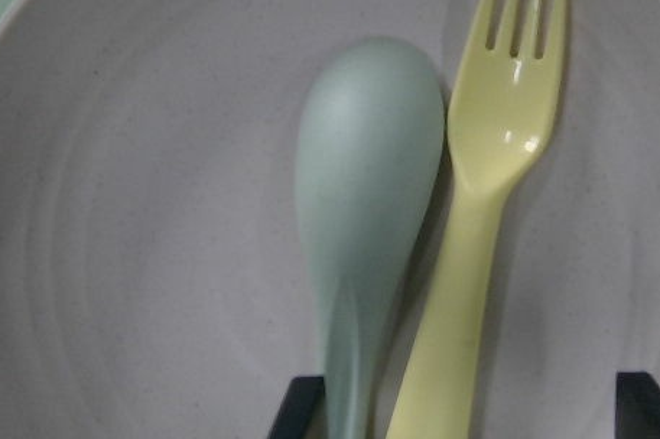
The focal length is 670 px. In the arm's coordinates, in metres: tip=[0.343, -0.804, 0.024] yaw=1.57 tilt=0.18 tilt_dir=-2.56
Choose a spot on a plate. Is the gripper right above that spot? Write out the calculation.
Plate: pixel (135, 334)
Where the gripper would land: (469, 397)
Gap right in the image ≈ -0.091 m
Gap up in the image ≈ 0.014 m
Image right, in the arm's axes = (cos(yaw), sin(yaw)) = (cos(1.57), sin(1.57)) = (0.001, 1.000)
Image up, in the arm's axes = (-sin(yaw), cos(yaw)) = (-1.000, 0.001)
Move = gap right × image right + gap up × image up = -0.091 × (0.001, 1.000) + 0.014 × (-1.000, 0.001) = (-0.014, -0.091) m
Goal = tip + move = (0.343, -0.804) + (-0.014, -0.091) = (0.329, -0.895) m
Distance to move = √((-0.014)² + (-0.091)²) = 0.092 m
Lined up (within 0.02 m)? 0.092 ≥ 0.02, so no
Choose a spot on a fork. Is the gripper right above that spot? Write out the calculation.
Fork: pixel (507, 85)
Where the gripper would land: (469, 397)
Gap right in the image ≈ 0.011 m
Gap up in the image ≈ 0.076 m
Image right, in the arm's axes = (cos(yaw), sin(yaw)) = (cos(1.57), sin(1.57)) = (0.001, 1.000)
Image up, in the arm's axes = (-sin(yaw), cos(yaw)) = (-1.000, 0.001)
Move = gap right × image right + gap up × image up = 0.011 × (0.001, 1.000) + 0.076 × (-1.000, 0.001) = (-0.076, 0.011) m
Goal = tip + move = (0.343, -0.804) + (-0.076, 0.011) = (0.267, -0.793) m
Distance to move = √((-0.076)² + 0.011²) = 0.077 m
Lined up (within 0.02 m)? 0.077 ≥ 0.02, so no
